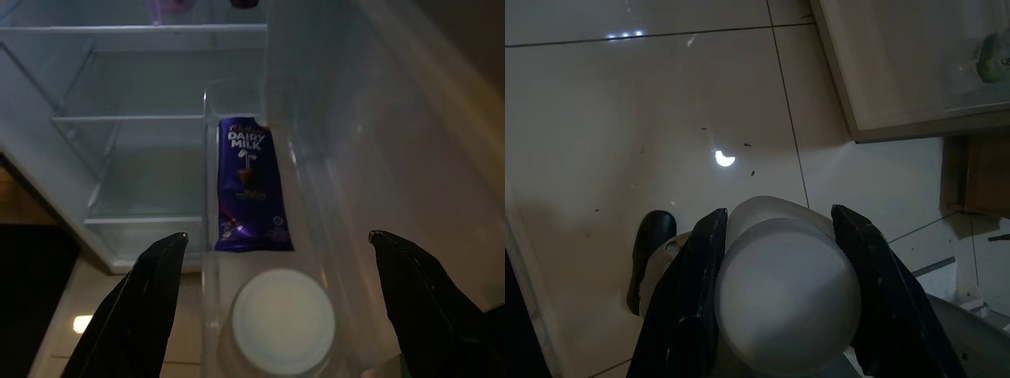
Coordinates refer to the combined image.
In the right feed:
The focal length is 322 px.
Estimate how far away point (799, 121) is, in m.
0.75
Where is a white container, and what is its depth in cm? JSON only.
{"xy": [786, 296], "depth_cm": 7.4}
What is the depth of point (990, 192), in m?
0.84
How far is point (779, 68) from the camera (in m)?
0.71
